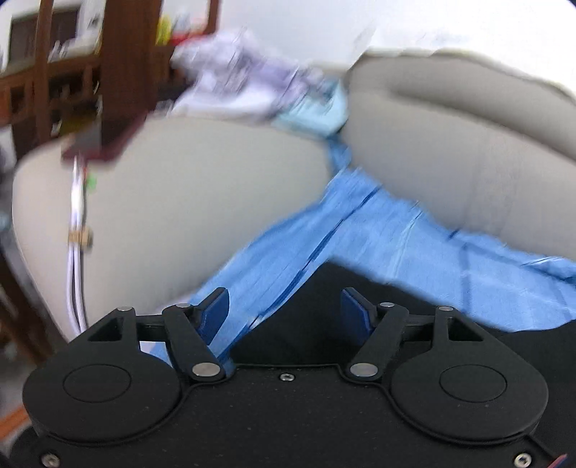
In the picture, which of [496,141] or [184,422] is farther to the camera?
[496,141]

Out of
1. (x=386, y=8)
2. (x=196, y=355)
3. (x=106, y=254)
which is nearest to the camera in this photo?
(x=196, y=355)

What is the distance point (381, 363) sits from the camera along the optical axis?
0.060 metres

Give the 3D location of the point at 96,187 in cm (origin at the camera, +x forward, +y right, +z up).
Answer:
(23.4, -20.6, 4.1)

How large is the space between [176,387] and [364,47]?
27.39 inches

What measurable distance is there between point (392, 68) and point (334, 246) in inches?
17.52

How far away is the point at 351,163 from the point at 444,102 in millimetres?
257

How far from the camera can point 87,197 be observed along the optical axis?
222 mm

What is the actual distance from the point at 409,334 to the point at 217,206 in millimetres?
290

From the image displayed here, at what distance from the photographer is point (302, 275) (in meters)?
0.313

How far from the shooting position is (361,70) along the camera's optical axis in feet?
1.810

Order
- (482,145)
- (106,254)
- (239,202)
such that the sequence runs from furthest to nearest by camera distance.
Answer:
(482,145)
(239,202)
(106,254)

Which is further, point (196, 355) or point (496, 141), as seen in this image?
point (496, 141)

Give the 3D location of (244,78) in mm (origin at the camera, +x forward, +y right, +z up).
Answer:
(483, -88, 298)

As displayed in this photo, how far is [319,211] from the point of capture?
1.494ft

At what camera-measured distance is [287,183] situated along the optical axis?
43.0cm

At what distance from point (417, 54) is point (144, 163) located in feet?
1.900

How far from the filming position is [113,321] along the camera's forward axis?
7.9 cm

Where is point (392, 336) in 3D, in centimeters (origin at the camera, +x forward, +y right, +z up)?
(7.3, 3.2, -3.4)

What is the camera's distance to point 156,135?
33.8 centimetres

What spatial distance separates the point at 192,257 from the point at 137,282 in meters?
0.073

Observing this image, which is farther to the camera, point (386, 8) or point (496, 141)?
point (386, 8)

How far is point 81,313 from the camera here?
177 millimetres
